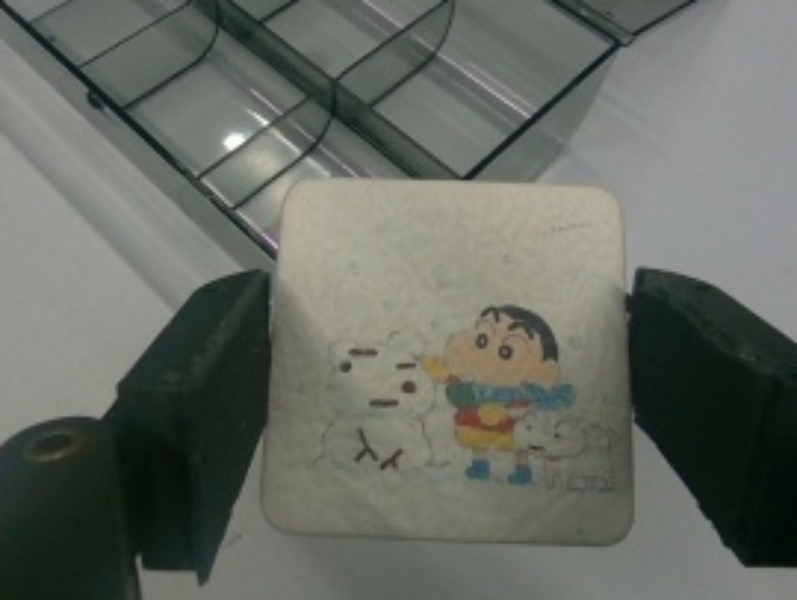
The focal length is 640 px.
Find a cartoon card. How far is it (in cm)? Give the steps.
Location: (450, 430)
Endpoints: (447, 539), (457, 185)
Size in the image = sqrt((457 - 447)^2 + (539 - 185)^2) = 354 px
Actual size: about 5.3 cm
Depth = focal length * actual size / size in the image = 640 * 5.3 / 354 = 9.6 cm
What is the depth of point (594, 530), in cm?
8.8
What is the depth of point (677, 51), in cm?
25.2
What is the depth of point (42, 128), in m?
0.220
